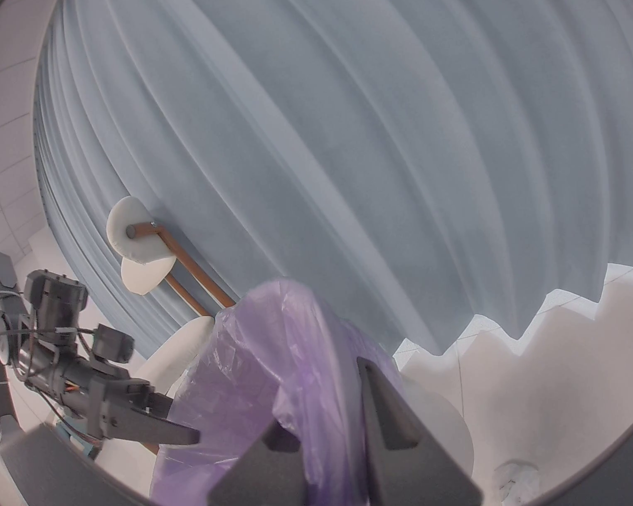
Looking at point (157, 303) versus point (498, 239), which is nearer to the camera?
point (498, 239)

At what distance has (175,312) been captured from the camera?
810 millimetres

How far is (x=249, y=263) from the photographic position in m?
0.572

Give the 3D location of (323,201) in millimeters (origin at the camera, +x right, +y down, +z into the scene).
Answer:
(12, -90, 370)

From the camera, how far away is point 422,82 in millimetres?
207

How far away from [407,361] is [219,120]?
0.758 metres

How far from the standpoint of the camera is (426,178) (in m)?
0.343

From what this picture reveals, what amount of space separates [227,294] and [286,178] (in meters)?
0.335

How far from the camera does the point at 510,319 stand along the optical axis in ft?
1.060

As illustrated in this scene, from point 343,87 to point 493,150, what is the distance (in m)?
0.254

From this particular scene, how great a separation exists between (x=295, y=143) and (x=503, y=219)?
1.090ft

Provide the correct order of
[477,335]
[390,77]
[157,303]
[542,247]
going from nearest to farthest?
[390,77], [542,247], [477,335], [157,303]

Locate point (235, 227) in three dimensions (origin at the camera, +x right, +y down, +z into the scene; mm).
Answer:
(-215, -68, 554)

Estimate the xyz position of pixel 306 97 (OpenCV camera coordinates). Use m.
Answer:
(-0.022, -0.240, 0.294)

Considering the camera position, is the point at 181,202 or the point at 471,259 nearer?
the point at 471,259

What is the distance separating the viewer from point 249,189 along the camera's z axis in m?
0.417

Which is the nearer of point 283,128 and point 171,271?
point 283,128

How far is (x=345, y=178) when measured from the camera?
32.7 cm

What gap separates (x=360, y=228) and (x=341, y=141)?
143mm

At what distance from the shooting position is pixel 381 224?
1.155 ft

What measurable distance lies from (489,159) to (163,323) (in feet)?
4.576

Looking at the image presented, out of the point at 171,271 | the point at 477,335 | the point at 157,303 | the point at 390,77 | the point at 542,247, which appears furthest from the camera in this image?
the point at 157,303

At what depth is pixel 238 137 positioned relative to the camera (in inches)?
15.85
